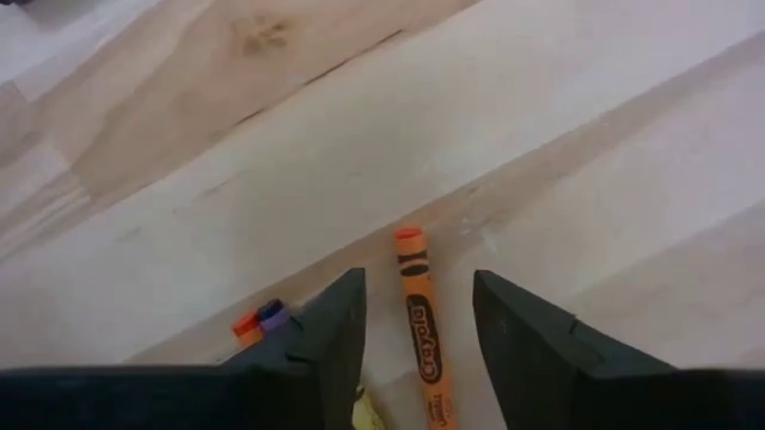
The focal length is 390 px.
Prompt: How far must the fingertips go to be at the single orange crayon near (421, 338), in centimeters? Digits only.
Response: 1.7

